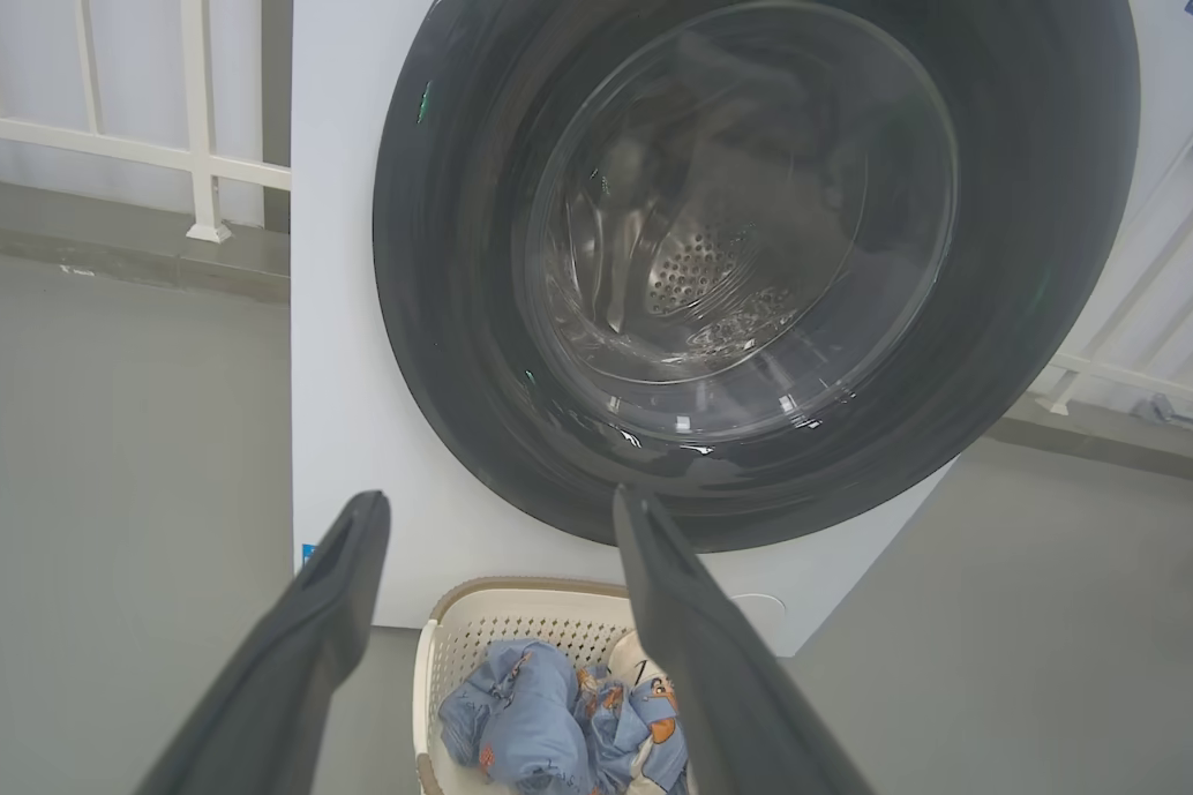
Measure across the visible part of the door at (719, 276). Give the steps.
True size ≈ 47.1 cm
Opposite edges: (374, 276), (1098, 276)
Size in the image = 1098 − 374 = 724 px
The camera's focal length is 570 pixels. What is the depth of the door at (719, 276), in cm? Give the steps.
Distance = focal length × true size / size in the image = 570 × 47.1 / 724 = 37.1 cm
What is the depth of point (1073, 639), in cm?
83.2
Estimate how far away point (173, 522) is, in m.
0.643
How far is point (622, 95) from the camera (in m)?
0.347
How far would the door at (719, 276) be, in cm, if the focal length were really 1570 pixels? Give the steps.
Distance = focal length × true size / size in the image = 1570 × 47.1 / 724 = 102.1 cm
